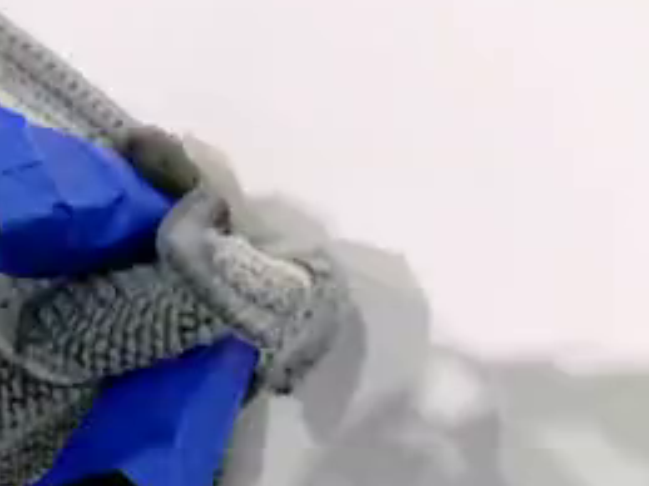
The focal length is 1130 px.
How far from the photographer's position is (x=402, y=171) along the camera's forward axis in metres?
0.139

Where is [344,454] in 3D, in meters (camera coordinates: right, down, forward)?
(0.003, 0.029, 0.156)

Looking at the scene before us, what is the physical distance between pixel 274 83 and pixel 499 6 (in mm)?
31

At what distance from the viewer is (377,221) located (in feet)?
0.469

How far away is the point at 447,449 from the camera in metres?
0.149

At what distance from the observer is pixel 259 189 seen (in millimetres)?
149

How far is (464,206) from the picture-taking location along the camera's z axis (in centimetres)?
13.7

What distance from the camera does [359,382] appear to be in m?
0.151

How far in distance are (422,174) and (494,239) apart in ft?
0.039

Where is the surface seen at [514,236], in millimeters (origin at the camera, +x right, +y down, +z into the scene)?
(23, -1, 135)

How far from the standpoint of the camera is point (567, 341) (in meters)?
0.137

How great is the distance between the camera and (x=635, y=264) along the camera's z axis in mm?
130

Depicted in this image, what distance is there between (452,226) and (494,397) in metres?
0.023

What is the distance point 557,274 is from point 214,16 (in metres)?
0.054

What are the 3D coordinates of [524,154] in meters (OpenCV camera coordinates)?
(0.023, -0.010, 0.132)

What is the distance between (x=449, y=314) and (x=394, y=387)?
1.4 centimetres

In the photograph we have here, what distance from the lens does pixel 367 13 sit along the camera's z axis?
135 millimetres
